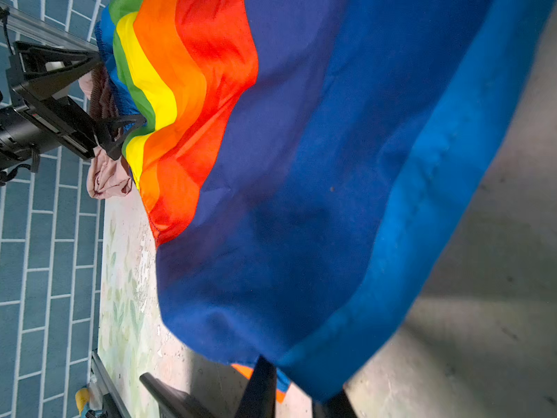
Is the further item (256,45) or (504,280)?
(256,45)

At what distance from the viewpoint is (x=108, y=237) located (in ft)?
1.89

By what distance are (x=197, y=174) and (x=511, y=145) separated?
17.8 cm

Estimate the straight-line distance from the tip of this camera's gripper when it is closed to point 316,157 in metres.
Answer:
0.08

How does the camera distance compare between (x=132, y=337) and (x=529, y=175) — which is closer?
(x=529, y=175)

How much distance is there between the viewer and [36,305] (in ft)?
1.86

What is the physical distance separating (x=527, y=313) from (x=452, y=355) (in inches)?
1.12

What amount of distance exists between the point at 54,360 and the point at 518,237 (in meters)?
0.87

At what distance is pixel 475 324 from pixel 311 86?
0.380ft

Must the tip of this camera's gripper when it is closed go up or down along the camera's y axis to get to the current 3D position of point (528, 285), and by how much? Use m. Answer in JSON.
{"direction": "up", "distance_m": 0.030}

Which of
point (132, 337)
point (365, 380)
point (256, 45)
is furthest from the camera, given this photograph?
point (132, 337)

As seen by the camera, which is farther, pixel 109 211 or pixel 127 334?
pixel 109 211

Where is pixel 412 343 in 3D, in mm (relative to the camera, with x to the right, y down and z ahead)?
(56, 53, 94)

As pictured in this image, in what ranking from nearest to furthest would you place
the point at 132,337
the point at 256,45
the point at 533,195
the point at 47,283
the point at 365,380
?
the point at 533,195 → the point at 365,380 → the point at 256,45 → the point at 132,337 → the point at 47,283

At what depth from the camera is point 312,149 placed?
0.363 ft

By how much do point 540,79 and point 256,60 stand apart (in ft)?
0.44

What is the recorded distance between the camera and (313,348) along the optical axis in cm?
8.4

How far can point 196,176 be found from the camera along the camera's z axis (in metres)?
0.19

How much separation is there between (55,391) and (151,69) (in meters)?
0.77

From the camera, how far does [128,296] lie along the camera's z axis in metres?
0.42

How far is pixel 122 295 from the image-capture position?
1.459 ft

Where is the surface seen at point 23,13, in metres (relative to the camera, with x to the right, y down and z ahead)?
(-0.566, -0.408, 0.561)

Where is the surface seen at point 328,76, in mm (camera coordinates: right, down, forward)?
(24, -57, 109)

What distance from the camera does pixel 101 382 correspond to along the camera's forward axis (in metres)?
0.52

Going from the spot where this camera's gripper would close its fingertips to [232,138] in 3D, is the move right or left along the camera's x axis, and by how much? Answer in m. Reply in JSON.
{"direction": "left", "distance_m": 0.034}

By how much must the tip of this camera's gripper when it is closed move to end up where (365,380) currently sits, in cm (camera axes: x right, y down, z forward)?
(3.8, 2.3, 1.4)

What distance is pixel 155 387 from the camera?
0.606 feet
